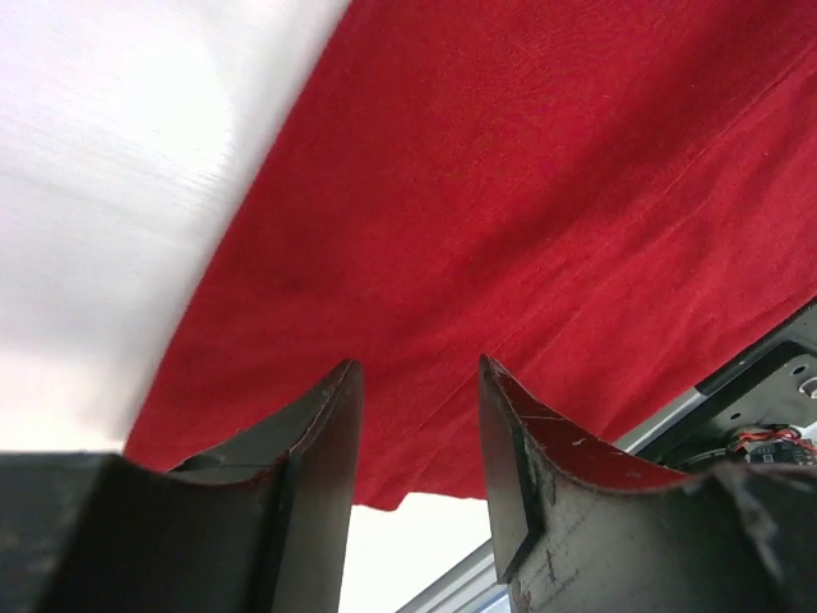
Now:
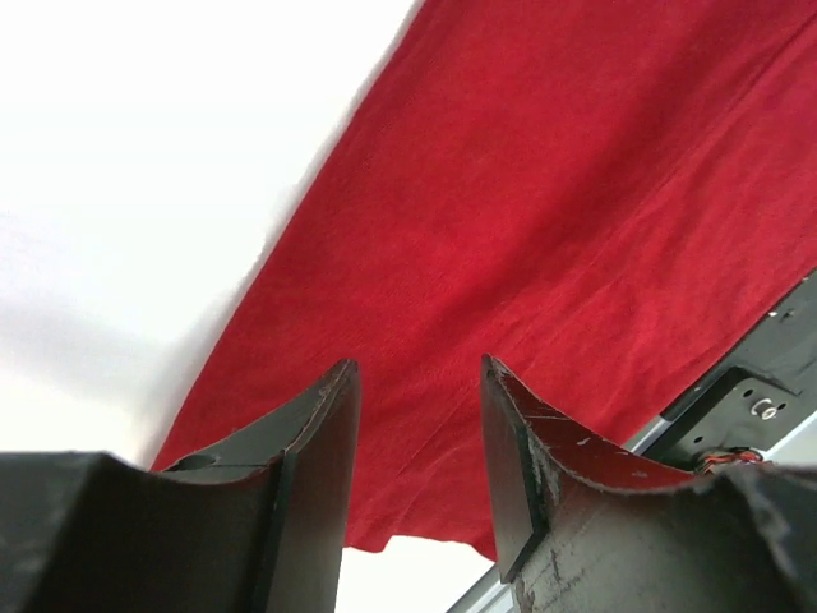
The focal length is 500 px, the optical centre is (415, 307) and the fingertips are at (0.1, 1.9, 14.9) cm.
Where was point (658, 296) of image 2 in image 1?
[736, 234]
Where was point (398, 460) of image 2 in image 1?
[415, 417]
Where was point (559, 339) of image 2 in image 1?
[612, 284]
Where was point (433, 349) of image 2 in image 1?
[457, 295]
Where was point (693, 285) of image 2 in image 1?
[780, 222]
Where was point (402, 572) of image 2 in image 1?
[417, 527]
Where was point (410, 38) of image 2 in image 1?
out of view
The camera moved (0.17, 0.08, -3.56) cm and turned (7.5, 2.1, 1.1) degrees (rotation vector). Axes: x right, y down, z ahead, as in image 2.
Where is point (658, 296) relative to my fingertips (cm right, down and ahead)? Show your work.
Match in image 1: (736, 234)
Lens distortion: small
With the camera's turn undone = (736, 234) rotated by (-7.5, -2.1, -1.1) degrees = (707, 295)
Shift in x = 707 − 658 = 49 px
Pixels from centre = 707 − 415 = 292 px
Depth = (focal length × move right − pixels from centre × move ahead) ÷ shift = (500 × 0.17 − 292 × (-3.56)) ÷ 49 = (85 − (-1039.52)) ÷ 49 = 1124.52 ÷ 49 = 22.9 cm
Right of the camera = (x − centre x) × depth ÷ focal length = (658 − 415) × 22.9 ÷ 500 = 11.1 cm
Down from the camera = (y − centre y) × depth ÷ focal length = (296 − 307) × 22.9 ÷ 500 = -0.5 cm
Offset = (right, down, depth) − fingertips = (11.1, -0.5, 22.9) − (0.1, 1.9, 14.9) = (11.0, -2.4, 8.0) cm
Is that point where the fingertips would close? no
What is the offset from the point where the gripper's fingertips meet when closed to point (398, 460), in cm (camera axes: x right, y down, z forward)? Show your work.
Match in image 1: (415, 417)
Lens distortion: small
With the camera's turn undone = (415, 417) rotated by (-7.5, -2.1, -1.1) degrees = (399, 488)
Shift in y = 488 − 460 = 28 px
Pixels from centre = 488 − 307 = 181 px
Depth = (focal length × move down − pixels from centre × move ahead) ÷ shift = (500 × 0.08 − 181 × (-3.56)) ÷ 28 = (40 − (-644.36)) ÷ 28 = 684.36 ÷ 28 = 24.4 cm
Right of the camera = (x − centre x) × depth ÷ focal length = (398 − 415) × 24.4 ÷ 500 = -0.8 cm
Down from the camera = (y − centre y) × depth ÷ focal length = (460 − 307) × 24.4 ÷ 500 = 7.5 cm
Offset = (right, down, depth) − fingertips = (-0.8, 7.5, 24.4) − (0.1, 1.9, 14.9) = (-0.9, 5.6, 9.5) cm
Is that point where the fingertips would close? no
